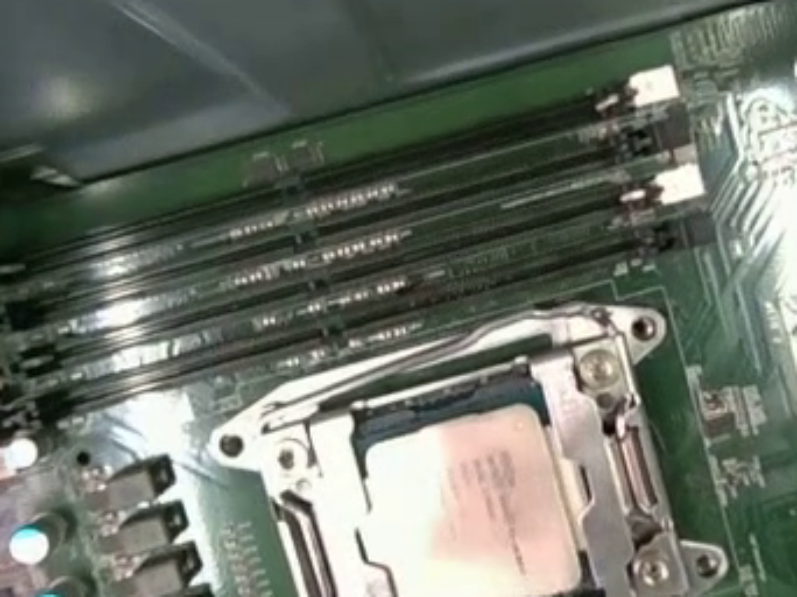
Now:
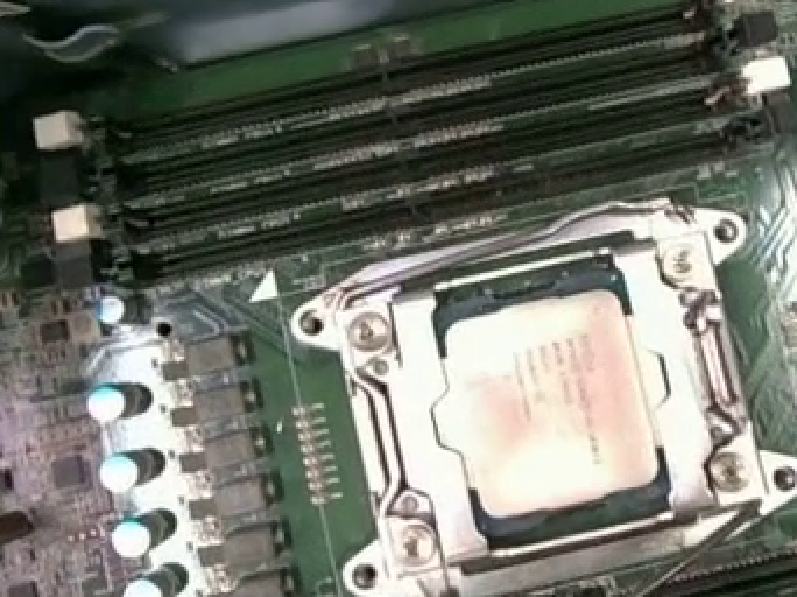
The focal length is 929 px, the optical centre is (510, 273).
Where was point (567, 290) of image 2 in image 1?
[485, 405]
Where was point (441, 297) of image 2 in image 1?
[359, 417]
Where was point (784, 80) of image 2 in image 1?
[697, 187]
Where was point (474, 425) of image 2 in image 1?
[399, 541]
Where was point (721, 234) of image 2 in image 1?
[639, 331]
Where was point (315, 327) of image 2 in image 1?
[236, 448]
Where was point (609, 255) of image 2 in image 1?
[526, 365]
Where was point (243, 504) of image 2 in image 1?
out of view
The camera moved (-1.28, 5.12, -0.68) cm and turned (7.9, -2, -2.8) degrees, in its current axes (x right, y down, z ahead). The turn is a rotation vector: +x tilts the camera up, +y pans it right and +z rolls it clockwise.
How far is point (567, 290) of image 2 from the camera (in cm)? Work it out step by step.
Same point in image 1: (485, 405)
Lens distortion: small
With the camera's turn undone = (485, 405) rotated by (-7.9, 2, 2.8) degrees = (507, 538)
Parallax in y = 538 - 290 = 248 px
Pixels from centre = 538 - 273 = 265 px
Depth = (focal length * move down - pixels from centre * move ahead) / parallax = (929 * 5.12 - 265 * (-0.68)) / 248 = (4756.48 - (-180.2)) / 248 = 4936.68 / 248 = 19.9 cm
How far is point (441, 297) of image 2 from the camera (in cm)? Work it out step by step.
Same point in image 1: (359, 417)
Lens distortion: small
With the camera's turn undone = (359, 417) rotated by (-7.9, 2, 2.8) degrees = (378, 544)
Parallax in y = 544 - 297 = 247 px
Pixels from centre = 544 - 273 = 271 px
Depth = (focal length * move down - pixels from centre * move ahead) / parallax = (929 * 5.12 - 271 * (-0.68)) / 247 = (4756.48 - (-184.28)) / 247 = 4940.76 / 247 = 20.0 cm
